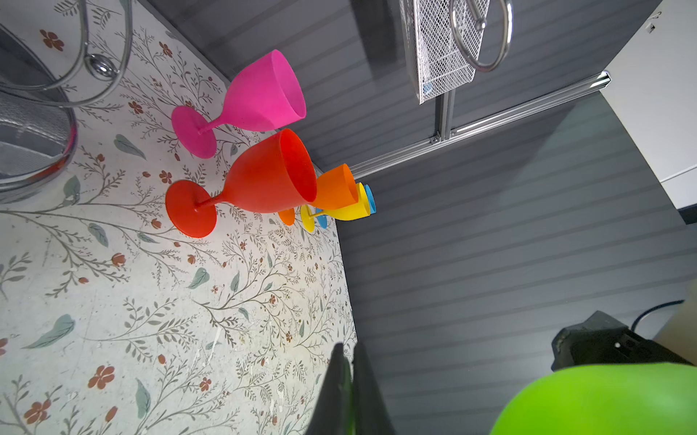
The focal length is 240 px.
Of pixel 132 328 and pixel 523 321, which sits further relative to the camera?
pixel 523 321

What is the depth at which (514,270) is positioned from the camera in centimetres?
74.5

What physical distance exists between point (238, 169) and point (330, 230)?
547mm

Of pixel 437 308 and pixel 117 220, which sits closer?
pixel 117 220

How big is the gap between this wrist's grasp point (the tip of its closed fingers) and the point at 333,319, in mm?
588

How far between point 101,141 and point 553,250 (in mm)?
997

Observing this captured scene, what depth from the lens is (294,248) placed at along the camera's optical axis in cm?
55.8

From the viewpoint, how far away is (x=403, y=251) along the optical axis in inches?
33.89

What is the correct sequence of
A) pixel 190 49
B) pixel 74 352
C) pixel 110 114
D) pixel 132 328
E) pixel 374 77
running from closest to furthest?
pixel 74 352 → pixel 132 328 → pixel 110 114 → pixel 190 49 → pixel 374 77

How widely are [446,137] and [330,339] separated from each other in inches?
28.14

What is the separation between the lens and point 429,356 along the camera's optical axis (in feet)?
2.53

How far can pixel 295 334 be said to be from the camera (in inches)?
18.61

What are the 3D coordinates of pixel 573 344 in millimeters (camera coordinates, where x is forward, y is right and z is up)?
(201, 185, -98)

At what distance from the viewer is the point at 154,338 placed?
24.6 centimetres

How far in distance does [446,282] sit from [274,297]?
57.8cm

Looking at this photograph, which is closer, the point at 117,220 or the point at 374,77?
the point at 117,220

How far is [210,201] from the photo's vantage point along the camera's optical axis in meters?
0.32

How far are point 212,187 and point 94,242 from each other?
0.547ft

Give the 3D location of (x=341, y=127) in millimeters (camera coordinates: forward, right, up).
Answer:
(740, -22, 257)

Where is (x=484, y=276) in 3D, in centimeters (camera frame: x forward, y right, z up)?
(76.7, 42.5, -17.1)

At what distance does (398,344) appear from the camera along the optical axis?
80.5 cm

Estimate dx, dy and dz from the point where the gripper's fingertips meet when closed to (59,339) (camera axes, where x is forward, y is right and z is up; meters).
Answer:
(0.093, -0.221, -0.036)

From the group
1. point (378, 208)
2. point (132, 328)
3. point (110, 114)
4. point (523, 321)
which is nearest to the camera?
point (132, 328)

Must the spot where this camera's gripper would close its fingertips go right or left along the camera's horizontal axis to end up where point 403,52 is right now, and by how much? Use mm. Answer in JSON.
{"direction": "right", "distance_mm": 125}

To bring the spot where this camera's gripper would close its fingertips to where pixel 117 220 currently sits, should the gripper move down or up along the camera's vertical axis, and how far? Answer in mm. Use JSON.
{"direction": "up", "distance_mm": 49}

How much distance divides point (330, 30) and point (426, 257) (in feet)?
2.17

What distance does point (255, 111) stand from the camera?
1.028ft
